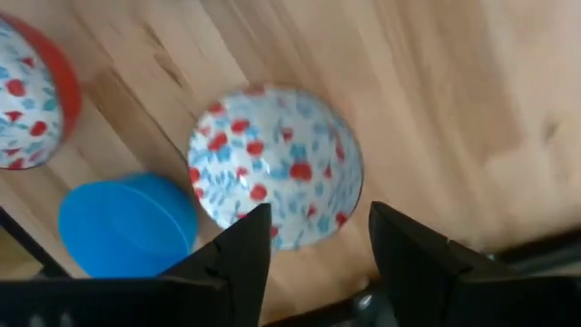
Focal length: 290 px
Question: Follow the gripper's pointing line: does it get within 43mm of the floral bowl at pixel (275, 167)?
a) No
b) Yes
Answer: b) Yes

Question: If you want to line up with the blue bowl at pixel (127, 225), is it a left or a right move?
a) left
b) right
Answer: a) left

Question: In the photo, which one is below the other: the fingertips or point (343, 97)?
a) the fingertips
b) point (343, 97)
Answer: a) the fingertips

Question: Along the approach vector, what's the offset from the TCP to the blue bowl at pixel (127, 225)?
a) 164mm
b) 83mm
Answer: a) 164mm

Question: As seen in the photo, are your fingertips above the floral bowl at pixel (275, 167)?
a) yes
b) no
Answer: b) no

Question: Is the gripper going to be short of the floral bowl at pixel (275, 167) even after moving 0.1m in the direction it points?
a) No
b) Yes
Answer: a) No

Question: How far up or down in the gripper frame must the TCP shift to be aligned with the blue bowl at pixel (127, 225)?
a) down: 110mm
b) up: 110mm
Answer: a) down: 110mm

